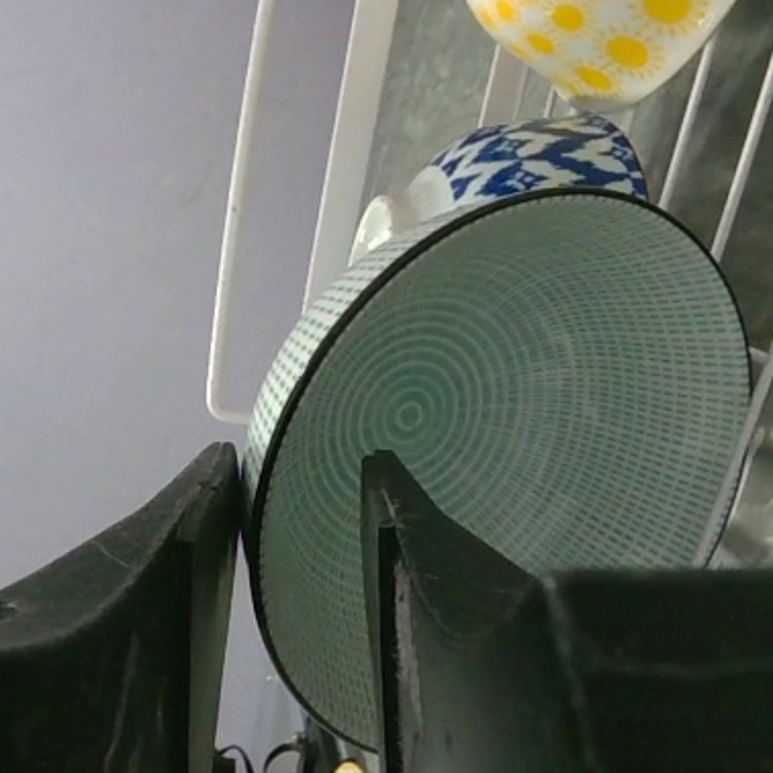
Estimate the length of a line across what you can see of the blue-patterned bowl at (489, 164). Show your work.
True size ≈ 7.5 cm
Opposite edges: (368, 206), (633, 148)
Size in the image = √((633 - 368)² + (206 - 148)²) = 271 px
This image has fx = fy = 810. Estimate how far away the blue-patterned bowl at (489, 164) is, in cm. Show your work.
Distance from the camera = focal length × true size / size in the image = 810 × 7.5 / 271 = 22.4 cm
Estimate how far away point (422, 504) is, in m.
0.11
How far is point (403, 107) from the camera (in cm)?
61.9
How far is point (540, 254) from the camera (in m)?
0.15
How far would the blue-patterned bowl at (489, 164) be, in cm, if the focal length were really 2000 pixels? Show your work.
Distance from the camera = focal length × true size / size in the image = 2000 × 7.5 / 271 = 55.4 cm
